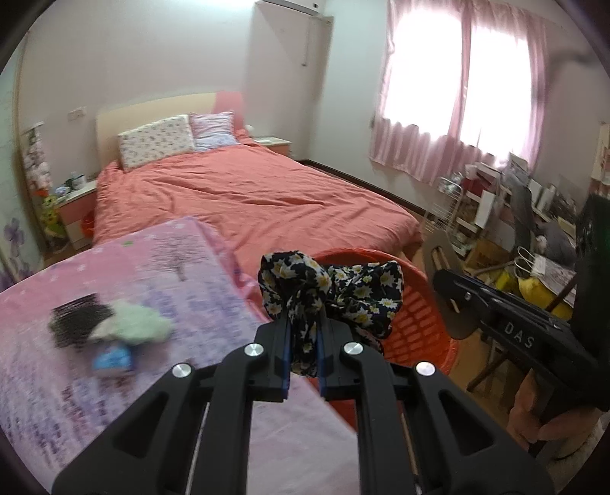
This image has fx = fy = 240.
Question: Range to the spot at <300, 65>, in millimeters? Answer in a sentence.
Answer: From where the picture was taken, the spot at <300, 65> is about 2264 mm away.

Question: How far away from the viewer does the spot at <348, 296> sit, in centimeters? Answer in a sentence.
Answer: From the viewpoint of this photo, the spot at <348, 296> is 11.6 cm away.

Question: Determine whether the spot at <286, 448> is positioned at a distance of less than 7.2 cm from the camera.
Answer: No

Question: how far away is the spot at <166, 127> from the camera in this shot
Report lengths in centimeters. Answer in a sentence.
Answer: The z-distance from the camera to the spot at <166, 127> is 155.7 cm.

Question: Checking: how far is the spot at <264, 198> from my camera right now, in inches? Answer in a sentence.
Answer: The camera sees the spot at <264, 198> at a depth of 44.7 in.

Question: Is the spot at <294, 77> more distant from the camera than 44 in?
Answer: Yes

